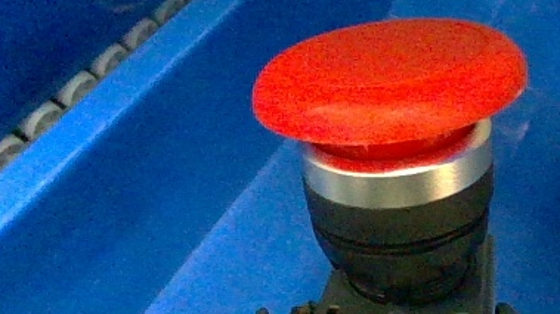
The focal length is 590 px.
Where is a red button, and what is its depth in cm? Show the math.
Location: (389, 83)
Endpoints: (258, 114), (524, 61)
Size in pixels = √((524 - 258)² + (114 - 61)²) = 271 px
Real size ≈ 3.9 cm
Depth = focal length · real size / size in pixels = 590 · 3.9 / 271 = 8.5 cm
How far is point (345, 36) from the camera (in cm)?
9.7
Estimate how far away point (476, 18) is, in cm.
47.8
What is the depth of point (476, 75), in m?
0.080
